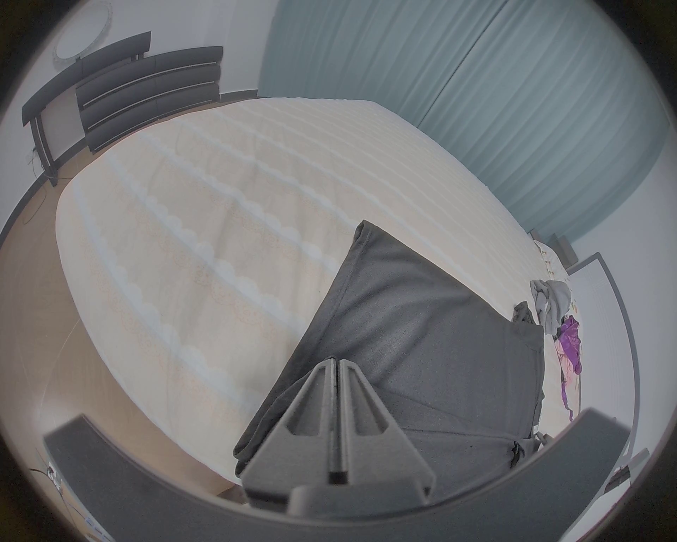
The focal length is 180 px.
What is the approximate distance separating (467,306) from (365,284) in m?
0.189

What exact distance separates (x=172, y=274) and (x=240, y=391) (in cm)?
12.1

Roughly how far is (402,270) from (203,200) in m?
0.262

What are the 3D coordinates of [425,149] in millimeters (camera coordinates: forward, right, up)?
(642, 368, 511)

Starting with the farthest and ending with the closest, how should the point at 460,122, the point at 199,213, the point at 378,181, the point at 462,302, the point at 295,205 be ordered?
the point at 460,122, the point at 378,181, the point at 462,302, the point at 295,205, the point at 199,213

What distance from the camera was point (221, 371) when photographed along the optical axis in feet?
0.396

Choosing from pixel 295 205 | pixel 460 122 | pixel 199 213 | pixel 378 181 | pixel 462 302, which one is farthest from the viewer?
pixel 460 122

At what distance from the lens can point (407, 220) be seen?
30.0 cm

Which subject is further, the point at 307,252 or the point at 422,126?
the point at 422,126

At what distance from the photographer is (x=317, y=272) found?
19.3 centimetres

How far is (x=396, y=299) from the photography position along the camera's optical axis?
0.207m

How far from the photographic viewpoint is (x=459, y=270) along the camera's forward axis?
0.296 meters

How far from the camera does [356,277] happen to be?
0.657 ft

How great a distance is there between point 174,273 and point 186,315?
0.043 m

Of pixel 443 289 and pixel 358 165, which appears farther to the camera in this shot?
pixel 358 165

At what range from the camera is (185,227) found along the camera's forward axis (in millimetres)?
158

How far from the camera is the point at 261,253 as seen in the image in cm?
17.9

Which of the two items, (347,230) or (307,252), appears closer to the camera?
(307,252)

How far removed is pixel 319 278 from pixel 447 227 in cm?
31.5

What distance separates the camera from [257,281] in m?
0.165

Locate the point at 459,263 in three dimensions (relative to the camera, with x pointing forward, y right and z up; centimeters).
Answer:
(30.4, 22.7, 1.4)

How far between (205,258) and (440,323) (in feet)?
0.924

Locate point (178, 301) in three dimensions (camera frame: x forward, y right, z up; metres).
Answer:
(0.128, -0.139, -0.027)
